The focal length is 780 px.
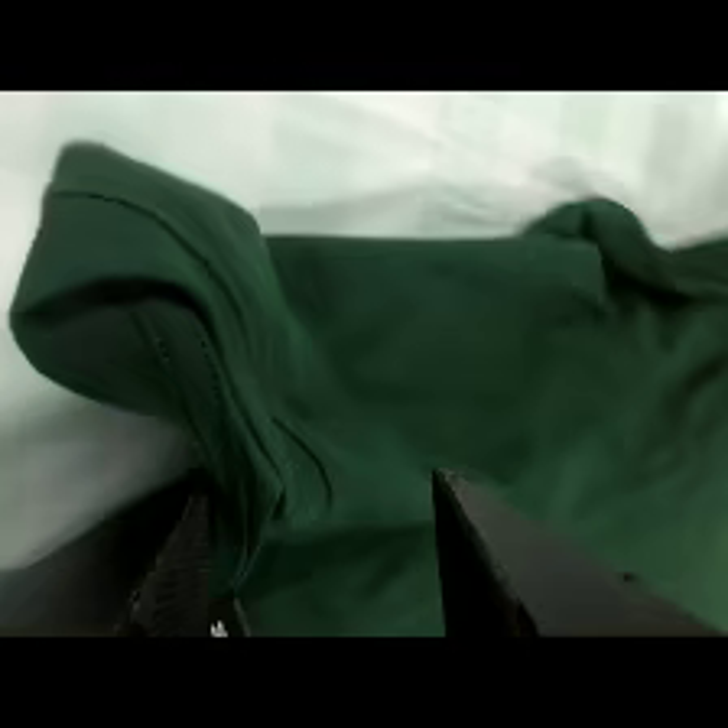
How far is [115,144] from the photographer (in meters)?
0.244

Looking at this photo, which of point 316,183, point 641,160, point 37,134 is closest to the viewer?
point 37,134

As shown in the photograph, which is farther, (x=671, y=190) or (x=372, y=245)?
(x=671, y=190)

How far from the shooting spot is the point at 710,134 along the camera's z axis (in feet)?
1.477

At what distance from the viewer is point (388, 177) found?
0.311 m

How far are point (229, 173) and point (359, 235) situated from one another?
6.1cm

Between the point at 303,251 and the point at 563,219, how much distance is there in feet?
0.491

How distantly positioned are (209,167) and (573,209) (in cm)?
19.4

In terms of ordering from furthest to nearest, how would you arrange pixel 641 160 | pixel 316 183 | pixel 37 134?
pixel 641 160 > pixel 316 183 > pixel 37 134

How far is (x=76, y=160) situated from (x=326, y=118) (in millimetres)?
99

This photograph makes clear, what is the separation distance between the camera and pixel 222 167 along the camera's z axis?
0.874ft

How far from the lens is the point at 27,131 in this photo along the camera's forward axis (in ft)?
0.745

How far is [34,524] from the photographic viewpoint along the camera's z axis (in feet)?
0.800

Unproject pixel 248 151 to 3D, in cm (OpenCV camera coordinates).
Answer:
(-3.2, -7.9, 27.2)

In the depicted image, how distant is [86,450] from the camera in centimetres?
25.1

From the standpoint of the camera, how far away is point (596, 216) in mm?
380

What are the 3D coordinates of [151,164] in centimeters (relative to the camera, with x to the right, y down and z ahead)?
(-6.1, -6.9, 25.1)

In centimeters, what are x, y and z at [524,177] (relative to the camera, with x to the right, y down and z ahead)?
(8.5, -9.2, 35.9)

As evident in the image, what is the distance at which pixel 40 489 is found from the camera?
9.58 inches

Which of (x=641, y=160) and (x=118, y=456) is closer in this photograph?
(x=118, y=456)

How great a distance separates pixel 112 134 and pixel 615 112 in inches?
10.45

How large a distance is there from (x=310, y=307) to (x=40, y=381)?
10.1 centimetres

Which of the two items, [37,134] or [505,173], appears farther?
[505,173]
